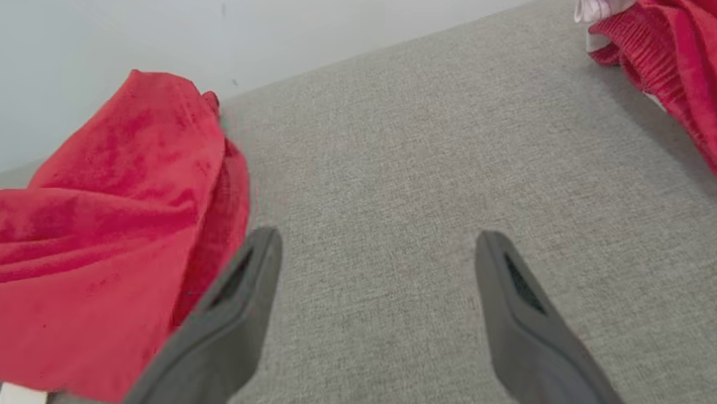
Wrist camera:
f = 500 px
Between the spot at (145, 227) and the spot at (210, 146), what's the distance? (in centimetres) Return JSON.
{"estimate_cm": 6}
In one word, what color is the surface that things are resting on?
Grey
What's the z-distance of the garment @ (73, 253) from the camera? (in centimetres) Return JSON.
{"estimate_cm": 25}
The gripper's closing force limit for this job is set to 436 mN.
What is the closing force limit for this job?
436 mN
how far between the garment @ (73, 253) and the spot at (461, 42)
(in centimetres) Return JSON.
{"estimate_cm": 26}
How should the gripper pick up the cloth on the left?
Pinch a raised fold gently and lift slowly so the fabric doesn't snag or slip.
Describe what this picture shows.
Two dark gripper fingers reach over a grey woven surface, with red fabric lying on the left and more red fabric with a white part at the upper right.
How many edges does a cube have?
12 edges
